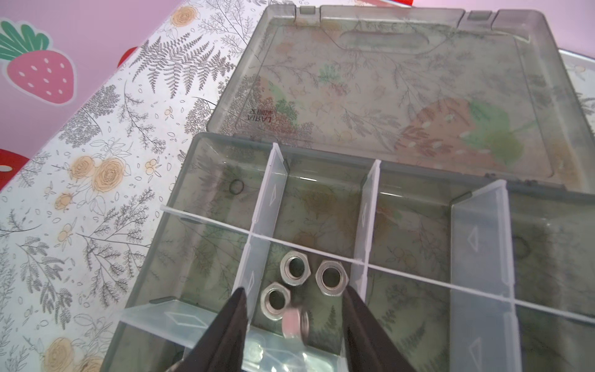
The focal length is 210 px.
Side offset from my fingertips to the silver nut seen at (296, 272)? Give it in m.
Right by 0.001 m.
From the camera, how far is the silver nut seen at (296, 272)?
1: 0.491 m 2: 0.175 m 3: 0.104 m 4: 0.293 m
2
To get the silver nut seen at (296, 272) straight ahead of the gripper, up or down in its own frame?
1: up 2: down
2
